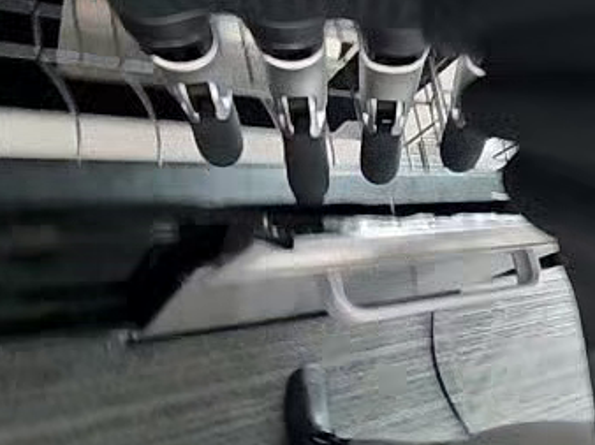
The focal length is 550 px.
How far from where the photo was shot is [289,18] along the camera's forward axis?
89mm

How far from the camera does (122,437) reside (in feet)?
2.173

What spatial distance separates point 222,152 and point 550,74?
0.138 metres

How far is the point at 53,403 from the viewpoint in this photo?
0.648m

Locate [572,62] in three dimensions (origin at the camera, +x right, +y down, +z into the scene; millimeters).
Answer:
(28, -16, 54)

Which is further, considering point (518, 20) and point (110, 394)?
point (110, 394)

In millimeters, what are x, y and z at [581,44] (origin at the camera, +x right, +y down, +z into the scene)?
(28, -17, 52)

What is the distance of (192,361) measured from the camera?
71.6 centimetres

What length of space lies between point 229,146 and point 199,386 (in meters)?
0.586

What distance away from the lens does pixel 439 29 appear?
0.067 meters

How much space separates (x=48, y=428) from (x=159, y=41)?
629 mm

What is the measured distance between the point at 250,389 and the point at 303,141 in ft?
1.998

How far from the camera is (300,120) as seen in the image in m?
0.177

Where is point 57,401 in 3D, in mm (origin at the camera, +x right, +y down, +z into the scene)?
(-263, 202, 650)

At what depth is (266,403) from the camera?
2.411 feet

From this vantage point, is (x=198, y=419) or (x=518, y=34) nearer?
(x=518, y=34)

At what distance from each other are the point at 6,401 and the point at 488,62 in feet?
2.271

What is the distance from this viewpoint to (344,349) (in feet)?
2.611

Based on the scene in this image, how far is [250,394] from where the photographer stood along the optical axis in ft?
2.396

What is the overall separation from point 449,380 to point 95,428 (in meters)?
0.513
